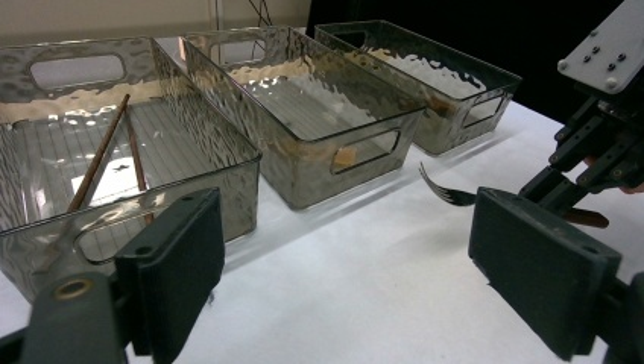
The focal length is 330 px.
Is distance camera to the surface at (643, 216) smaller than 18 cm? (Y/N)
N.
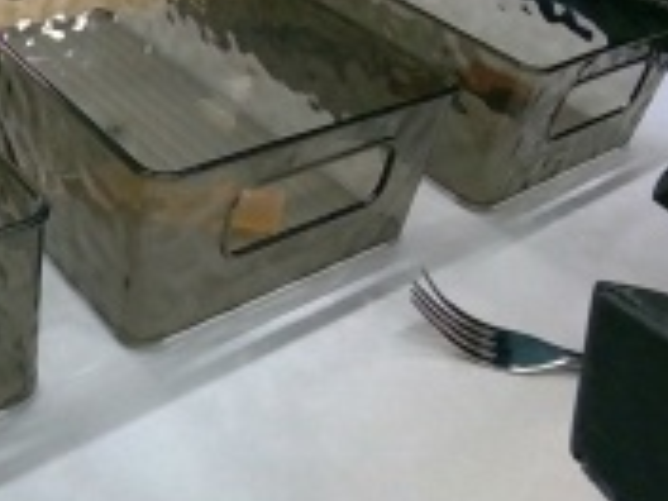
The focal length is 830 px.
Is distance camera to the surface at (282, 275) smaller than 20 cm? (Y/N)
N.
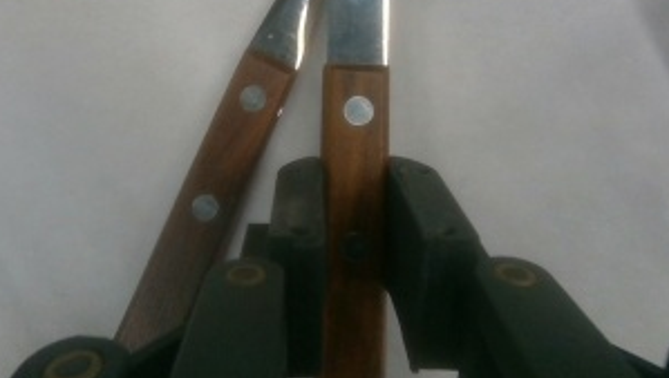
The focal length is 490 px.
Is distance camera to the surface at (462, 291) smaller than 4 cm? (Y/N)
N.
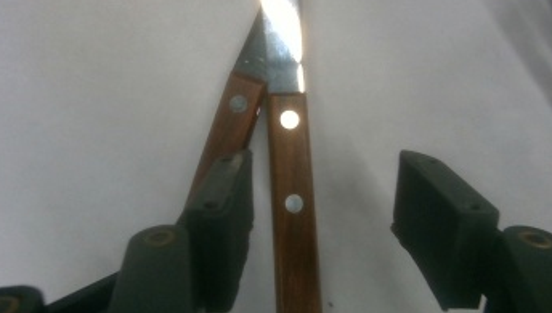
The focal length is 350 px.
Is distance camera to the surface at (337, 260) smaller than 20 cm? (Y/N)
Y.
